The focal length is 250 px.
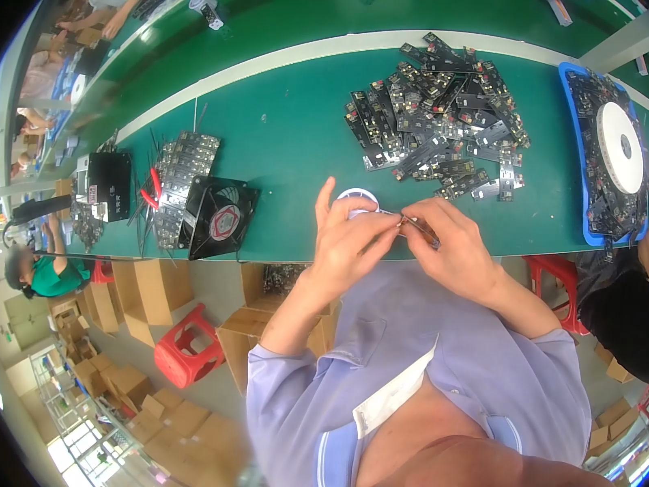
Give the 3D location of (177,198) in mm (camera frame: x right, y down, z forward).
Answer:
(-288, -85, 420)

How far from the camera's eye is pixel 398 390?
0.708ft

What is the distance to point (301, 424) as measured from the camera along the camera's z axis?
0.232 m

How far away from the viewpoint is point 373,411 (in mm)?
198

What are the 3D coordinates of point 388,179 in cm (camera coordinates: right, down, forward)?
(9.2, -9.4, 35.0)

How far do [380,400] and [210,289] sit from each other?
1510 mm

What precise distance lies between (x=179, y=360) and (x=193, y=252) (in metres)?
1.207

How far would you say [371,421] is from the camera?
0.626 feet

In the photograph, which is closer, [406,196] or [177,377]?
[406,196]

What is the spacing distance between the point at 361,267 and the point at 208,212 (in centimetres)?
23.6

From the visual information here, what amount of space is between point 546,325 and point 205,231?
20.91 inches

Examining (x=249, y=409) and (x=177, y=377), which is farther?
(x=177, y=377)

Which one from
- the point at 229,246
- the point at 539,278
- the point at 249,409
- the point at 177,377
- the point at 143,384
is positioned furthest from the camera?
the point at 143,384

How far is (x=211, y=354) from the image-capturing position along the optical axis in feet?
4.593

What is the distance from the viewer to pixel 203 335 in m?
1.861

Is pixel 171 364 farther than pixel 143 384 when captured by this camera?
No

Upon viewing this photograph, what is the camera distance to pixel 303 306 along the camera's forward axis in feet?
1.091

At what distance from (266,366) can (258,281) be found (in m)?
0.844

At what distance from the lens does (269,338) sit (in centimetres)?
35.8

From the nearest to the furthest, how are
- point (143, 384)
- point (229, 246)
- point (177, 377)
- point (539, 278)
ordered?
point (229, 246) < point (539, 278) < point (177, 377) < point (143, 384)

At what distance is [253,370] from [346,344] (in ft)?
0.538

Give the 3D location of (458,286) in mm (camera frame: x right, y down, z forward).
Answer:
(149, 49, 249)

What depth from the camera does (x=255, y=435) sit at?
24.1 centimetres
